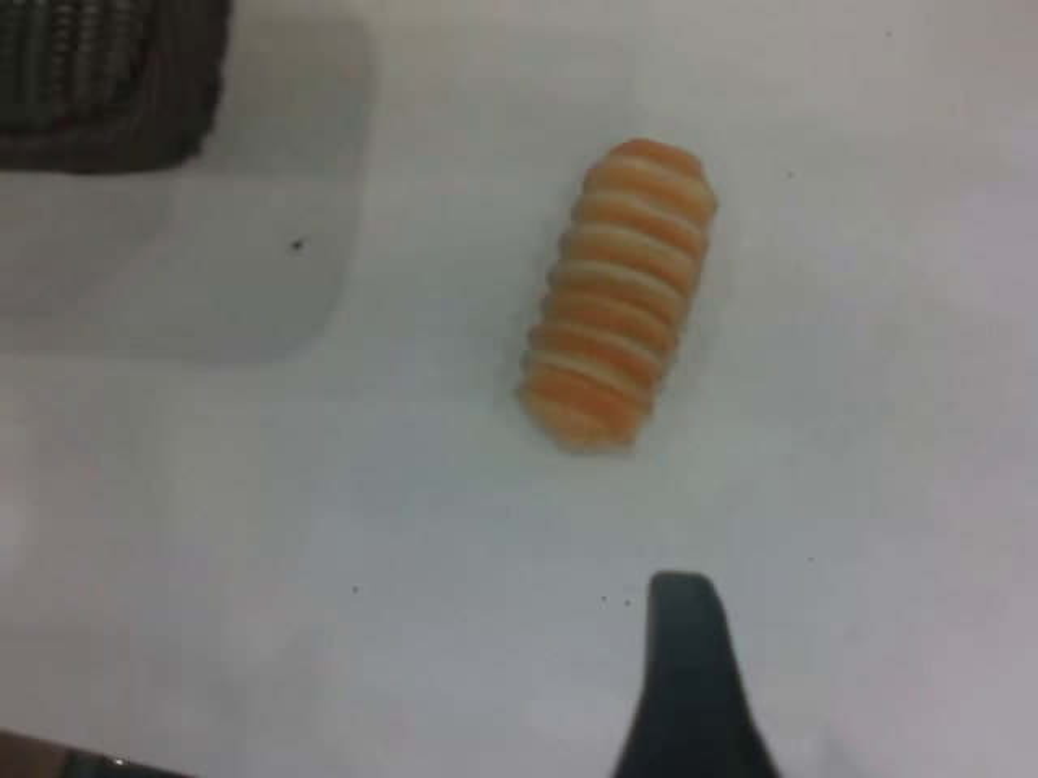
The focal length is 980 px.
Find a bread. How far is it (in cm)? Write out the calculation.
Position in the image: (620, 292)
Edges: (567, 447), (668, 146)
Size in pixels = sqrt((668 - 567)**2 + (447 - 146)**2) = 317 px
Actual size ~ 14.5 cm
Depth = focal length * actual size / size in pixels = 980 * 14.5 / 317 = 44.8 cm
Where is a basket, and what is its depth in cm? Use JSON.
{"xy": [96, 80], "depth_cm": 46.9}
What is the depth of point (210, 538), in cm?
43.9
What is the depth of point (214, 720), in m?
0.411
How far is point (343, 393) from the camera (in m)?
0.458
